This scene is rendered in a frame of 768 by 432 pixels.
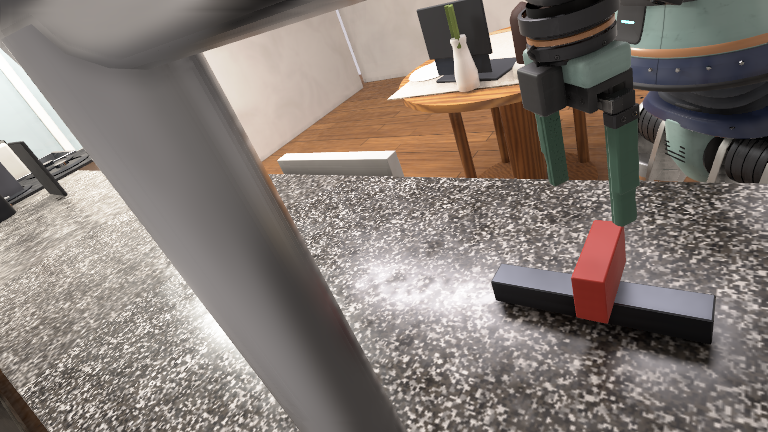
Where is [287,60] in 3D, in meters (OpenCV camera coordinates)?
(-1.009, -1.625, 4.480)

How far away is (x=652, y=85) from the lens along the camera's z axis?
751 mm

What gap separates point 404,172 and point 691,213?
254.3 centimetres

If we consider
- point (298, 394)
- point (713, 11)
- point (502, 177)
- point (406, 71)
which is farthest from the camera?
point (406, 71)

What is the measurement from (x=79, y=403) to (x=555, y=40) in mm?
797

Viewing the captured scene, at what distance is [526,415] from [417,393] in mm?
117

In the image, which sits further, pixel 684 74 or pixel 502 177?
pixel 502 177

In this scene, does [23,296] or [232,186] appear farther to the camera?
[23,296]

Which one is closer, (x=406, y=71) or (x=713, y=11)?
(x=713, y=11)

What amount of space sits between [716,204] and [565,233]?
0.613ft

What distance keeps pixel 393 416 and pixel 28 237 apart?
1777 millimetres

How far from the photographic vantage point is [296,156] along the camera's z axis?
119.6cm

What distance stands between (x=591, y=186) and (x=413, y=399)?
0.437 metres

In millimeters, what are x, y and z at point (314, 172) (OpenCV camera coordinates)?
(-188, -118, 1160)

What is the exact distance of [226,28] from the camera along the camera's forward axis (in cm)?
7.5

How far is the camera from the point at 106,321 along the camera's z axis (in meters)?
0.832

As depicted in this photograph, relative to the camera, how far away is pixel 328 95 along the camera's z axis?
195.59 inches

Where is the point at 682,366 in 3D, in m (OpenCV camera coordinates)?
(0.282, 0.142, 0.405)

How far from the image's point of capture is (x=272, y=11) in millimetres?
67

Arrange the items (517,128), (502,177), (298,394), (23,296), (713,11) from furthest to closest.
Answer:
(502,177)
(517,128)
(23,296)
(713,11)
(298,394)

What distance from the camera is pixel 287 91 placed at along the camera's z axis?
14.792 feet

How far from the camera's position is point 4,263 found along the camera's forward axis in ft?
4.391

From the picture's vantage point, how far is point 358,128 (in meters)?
4.200
